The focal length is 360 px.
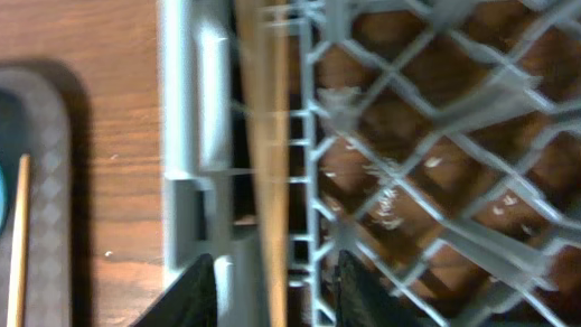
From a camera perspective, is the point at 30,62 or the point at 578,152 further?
the point at 30,62

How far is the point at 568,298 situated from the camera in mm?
192

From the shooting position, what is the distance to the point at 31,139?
0.24m

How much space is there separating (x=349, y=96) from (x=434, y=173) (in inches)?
2.45

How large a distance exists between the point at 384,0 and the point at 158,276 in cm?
20.9

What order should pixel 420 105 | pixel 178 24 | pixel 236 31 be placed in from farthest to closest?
pixel 420 105 → pixel 236 31 → pixel 178 24

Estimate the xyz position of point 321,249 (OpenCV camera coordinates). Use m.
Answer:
(0.016, 0.046, 0.198)

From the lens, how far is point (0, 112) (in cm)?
24.1

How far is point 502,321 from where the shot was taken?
19.0 cm

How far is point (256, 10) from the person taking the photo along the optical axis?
0.588 ft

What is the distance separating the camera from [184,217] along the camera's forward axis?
0.405 feet

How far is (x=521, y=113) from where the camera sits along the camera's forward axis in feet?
0.64

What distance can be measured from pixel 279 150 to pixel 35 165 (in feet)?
0.57

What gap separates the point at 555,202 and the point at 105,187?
0.853 feet

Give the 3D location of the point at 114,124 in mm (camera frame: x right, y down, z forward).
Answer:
(-116, -25, 232)

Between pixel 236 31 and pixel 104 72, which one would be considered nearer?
pixel 236 31

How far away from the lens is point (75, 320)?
0.23 metres

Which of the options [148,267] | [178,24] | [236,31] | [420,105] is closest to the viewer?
[178,24]

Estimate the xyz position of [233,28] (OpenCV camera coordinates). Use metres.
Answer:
(-0.027, -0.063, 0.166)

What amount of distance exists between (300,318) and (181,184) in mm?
122

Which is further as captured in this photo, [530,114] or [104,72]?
[104,72]

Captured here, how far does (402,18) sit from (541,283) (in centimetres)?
15.7

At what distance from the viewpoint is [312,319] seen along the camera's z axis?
0.20 metres
